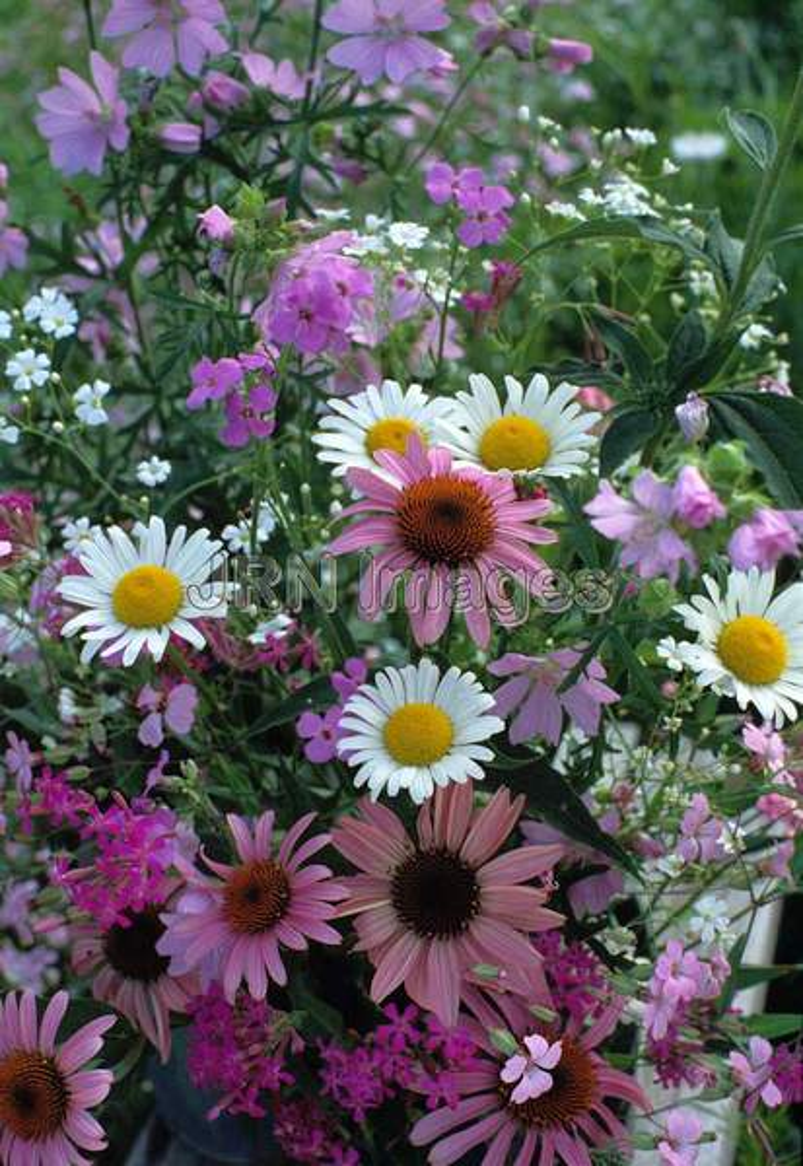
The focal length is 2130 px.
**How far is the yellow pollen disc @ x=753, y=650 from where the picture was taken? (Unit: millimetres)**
603 mm

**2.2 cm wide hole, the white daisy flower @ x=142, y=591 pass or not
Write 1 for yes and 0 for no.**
0

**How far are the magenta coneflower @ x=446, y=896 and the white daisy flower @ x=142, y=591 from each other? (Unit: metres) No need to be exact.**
0.12 m

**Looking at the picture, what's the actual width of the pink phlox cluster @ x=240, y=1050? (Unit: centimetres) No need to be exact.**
4 cm

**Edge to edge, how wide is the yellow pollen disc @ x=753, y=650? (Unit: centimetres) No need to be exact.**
2 cm

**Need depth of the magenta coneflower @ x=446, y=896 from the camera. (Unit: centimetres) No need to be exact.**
60 cm

